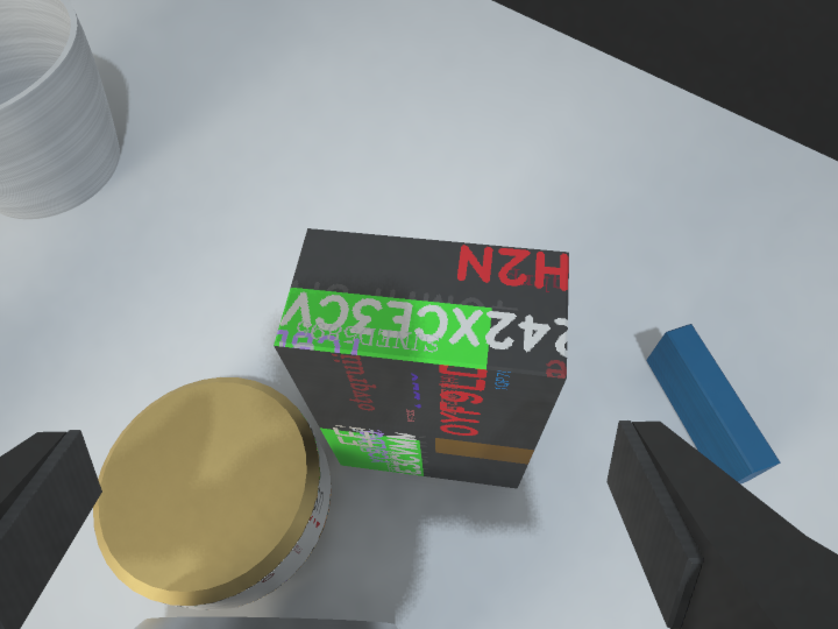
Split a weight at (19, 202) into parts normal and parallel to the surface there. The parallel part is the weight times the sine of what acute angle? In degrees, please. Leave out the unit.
76

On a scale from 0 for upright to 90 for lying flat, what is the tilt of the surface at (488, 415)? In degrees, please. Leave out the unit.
0

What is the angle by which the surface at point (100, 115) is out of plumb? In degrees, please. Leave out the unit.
13

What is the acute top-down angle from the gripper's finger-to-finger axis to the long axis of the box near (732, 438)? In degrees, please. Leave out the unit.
73

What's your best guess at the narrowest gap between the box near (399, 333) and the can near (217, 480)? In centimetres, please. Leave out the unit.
0.5

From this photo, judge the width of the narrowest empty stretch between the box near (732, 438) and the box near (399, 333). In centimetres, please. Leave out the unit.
6.2

